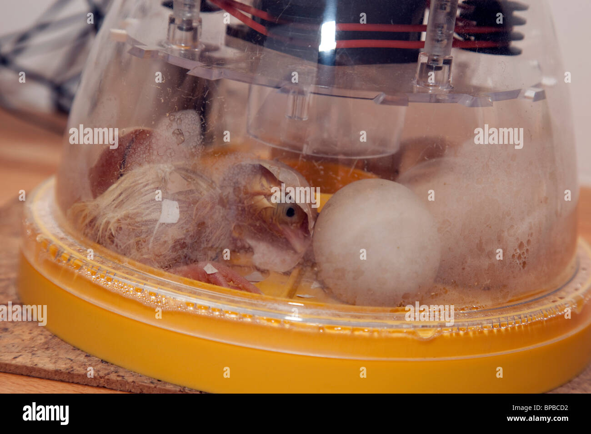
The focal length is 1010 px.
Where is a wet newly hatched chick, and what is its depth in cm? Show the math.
Pixel: (201, 218)
Edge pixels: (68, 212), (314, 219)
Apparent size = √((314 − 68)² + (219 − 212)²) = 246 px
Actual size ≈ 8.2 cm
Depth = focal length × actual size / apparent size = 1010 × 8.2 / 246 = 33.7 cm
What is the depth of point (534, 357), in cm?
33.1
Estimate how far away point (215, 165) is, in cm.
34.1
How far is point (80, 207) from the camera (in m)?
0.359
